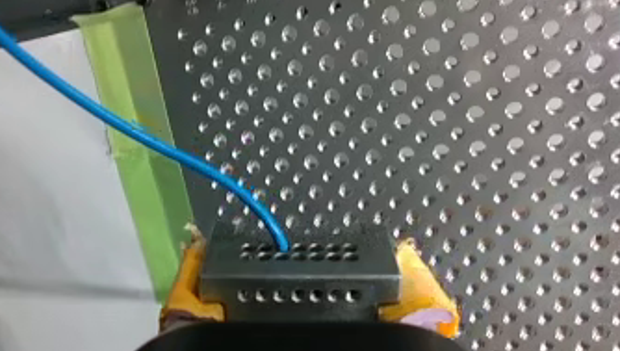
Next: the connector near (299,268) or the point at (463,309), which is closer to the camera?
The connector near (299,268) is nearer the lens.
